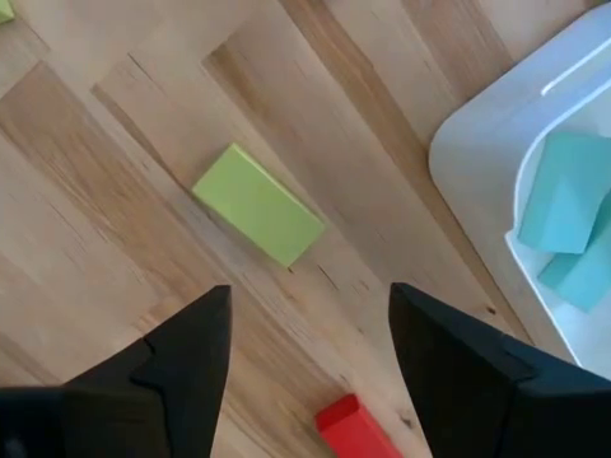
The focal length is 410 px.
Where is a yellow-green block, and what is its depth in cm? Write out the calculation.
Position in the image: (259, 205)
Edges: (210, 165), (306, 250)
Span in the image = sqrt((306 - 210)**2 + (250 - 165)**2) = 128 px
True span ~ 6.2 cm
Depth = focal length * true span / span in the image = 410 * 6.2 / 128 = 19.9 cm
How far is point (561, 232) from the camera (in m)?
0.215
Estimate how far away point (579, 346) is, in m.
0.262
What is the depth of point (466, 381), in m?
0.070
